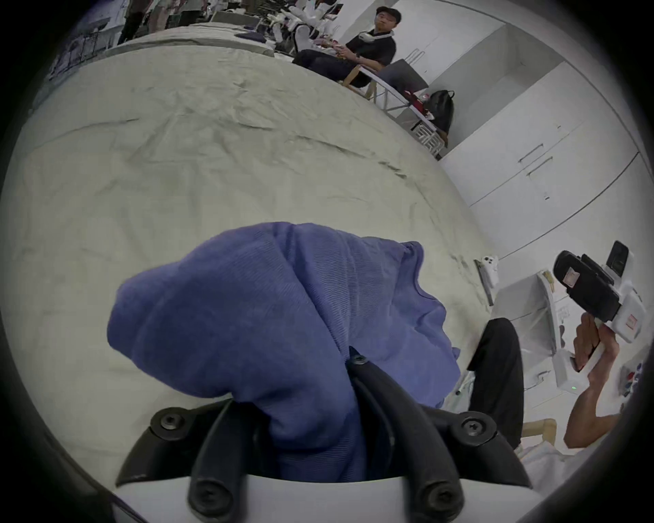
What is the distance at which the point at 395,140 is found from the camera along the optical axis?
1.905ft

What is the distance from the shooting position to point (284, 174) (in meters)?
0.203

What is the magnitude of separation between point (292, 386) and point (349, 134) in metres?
0.455

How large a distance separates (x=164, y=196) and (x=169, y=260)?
6.1 cm

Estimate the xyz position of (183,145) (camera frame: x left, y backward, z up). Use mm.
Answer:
(152, -143, 124)

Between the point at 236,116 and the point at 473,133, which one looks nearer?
the point at 236,116

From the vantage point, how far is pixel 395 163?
43.5cm

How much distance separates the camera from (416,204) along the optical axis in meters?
0.388

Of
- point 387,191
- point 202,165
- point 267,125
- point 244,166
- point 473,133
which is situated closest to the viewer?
point 202,165

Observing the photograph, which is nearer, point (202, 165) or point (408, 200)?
point (202, 165)

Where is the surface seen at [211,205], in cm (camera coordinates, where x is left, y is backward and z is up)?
(9.8, -14.2, 4.8)

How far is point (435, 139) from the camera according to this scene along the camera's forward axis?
4.445 ft

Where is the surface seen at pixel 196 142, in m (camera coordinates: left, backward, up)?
(0.143, -0.153, 0.131)

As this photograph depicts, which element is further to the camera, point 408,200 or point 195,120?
point 408,200

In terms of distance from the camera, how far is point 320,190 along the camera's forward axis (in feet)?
0.735

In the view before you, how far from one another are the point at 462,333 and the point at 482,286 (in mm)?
285

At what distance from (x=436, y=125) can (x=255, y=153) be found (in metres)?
1.938

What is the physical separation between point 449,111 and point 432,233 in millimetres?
1936

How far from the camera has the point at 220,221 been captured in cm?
14.2

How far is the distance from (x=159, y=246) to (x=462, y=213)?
94.6 cm

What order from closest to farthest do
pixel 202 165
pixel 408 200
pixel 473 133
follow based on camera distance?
pixel 202 165 < pixel 408 200 < pixel 473 133

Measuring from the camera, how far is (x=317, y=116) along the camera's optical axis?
32.7cm

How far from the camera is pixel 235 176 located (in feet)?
0.544
